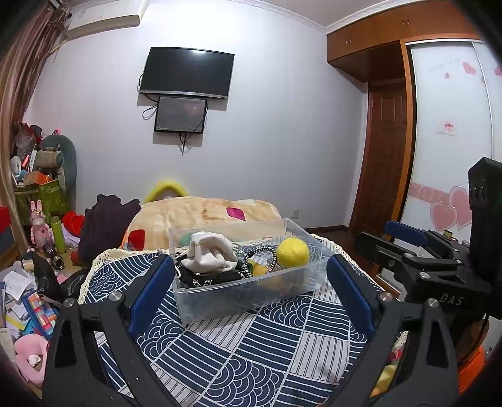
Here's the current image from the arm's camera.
Q1. Suppose the frame were flipped horizontally; would the yellow felt ball then be rightward of the white cloth pouch? Return JSON.
A1. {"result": "no"}

Q2. From the camera's view, which of the two is not the leftmost: the white cloth pouch or the yellow felt ball? Return JSON.
A2. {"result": "the yellow felt ball"}

